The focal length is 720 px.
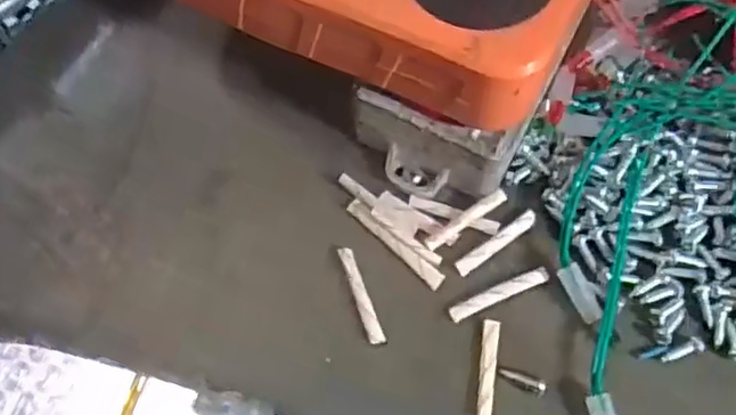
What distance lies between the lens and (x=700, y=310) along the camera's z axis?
22.2 cm

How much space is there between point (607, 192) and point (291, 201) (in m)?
0.102

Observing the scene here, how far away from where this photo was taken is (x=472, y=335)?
219 millimetres

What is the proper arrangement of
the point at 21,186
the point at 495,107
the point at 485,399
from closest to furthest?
the point at 495,107 → the point at 485,399 → the point at 21,186

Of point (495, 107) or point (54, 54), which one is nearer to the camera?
point (495, 107)

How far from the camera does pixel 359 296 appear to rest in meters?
0.221

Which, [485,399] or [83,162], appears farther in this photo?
[83,162]

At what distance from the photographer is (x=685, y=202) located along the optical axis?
0.231m

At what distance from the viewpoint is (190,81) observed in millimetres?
250

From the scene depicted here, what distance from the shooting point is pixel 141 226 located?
0.756 ft

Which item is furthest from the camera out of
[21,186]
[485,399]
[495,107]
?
[21,186]

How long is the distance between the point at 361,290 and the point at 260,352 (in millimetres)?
36

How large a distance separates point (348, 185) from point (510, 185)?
0.053m

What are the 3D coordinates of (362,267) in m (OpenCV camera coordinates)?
(-0.002, 0.019, 0.226)

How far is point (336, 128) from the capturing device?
0.793ft

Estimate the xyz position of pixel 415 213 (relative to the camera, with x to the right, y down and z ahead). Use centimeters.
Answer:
(1.5, 0.2, 22.9)

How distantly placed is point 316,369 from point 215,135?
8.7 cm

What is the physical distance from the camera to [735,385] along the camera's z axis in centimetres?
21.6

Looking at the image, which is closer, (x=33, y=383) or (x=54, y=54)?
(x=33, y=383)

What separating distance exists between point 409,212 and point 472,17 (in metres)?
0.070

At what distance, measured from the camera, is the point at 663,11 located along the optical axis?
23.9cm

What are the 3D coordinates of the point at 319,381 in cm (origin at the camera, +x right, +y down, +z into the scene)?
(-1.4, 5.1, 21.1)

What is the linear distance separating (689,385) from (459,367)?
0.226ft
